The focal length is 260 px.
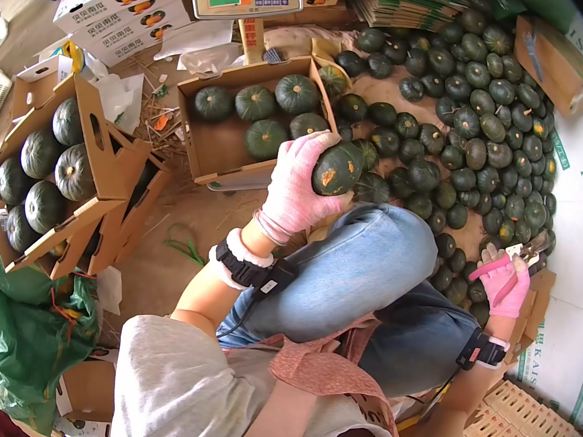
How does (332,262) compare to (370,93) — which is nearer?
(332,262)

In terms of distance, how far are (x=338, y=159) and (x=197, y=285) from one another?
24.3 centimetres

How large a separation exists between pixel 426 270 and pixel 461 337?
0.211m

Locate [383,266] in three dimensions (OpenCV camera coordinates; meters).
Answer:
(0.117, 0.059, 0.300)

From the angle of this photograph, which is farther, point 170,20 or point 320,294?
point 170,20

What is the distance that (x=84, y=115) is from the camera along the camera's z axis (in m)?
0.269

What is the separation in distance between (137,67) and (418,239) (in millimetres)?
940

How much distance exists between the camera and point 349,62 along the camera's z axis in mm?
652

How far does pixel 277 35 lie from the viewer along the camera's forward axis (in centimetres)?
61.9

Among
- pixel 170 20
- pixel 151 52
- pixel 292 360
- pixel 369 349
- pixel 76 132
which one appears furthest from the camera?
pixel 151 52

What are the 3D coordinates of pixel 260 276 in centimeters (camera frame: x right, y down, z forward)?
(-4.2, 8.1, 34.6)

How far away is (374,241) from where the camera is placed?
31.3 cm

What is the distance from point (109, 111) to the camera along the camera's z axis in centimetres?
60.1

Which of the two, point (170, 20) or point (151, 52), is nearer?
point (170, 20)

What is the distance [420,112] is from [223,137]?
66.0 centimetres

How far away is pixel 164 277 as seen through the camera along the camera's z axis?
69.8 cm

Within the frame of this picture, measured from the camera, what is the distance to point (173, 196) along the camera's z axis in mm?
690

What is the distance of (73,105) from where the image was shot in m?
0.278

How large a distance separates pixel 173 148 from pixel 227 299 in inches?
21.70

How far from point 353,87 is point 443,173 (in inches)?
16.36

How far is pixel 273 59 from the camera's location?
24.27 inches

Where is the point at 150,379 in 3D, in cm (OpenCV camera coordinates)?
(-9.8, 11.9, 13.7)

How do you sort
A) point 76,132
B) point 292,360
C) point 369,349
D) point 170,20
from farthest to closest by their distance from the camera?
1. point 170,20
2. point 369,349
3. point 76,132
4. point 292,360
